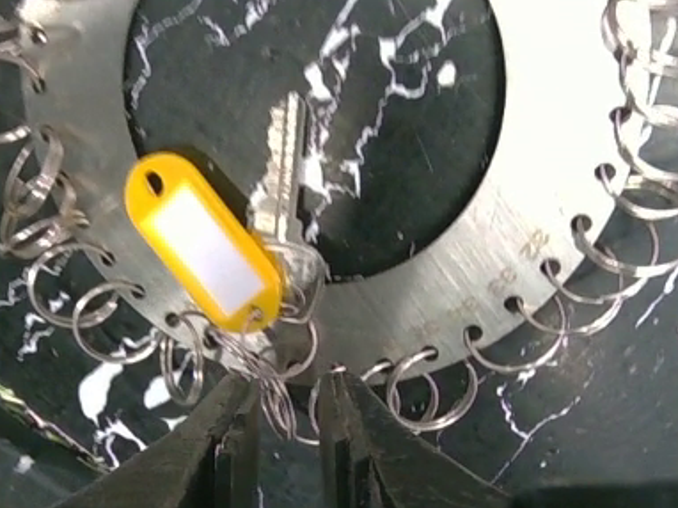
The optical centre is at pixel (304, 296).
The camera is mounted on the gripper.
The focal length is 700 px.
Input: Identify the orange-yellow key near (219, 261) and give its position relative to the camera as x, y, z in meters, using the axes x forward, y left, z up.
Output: [0.167, 0.020, 0.008]
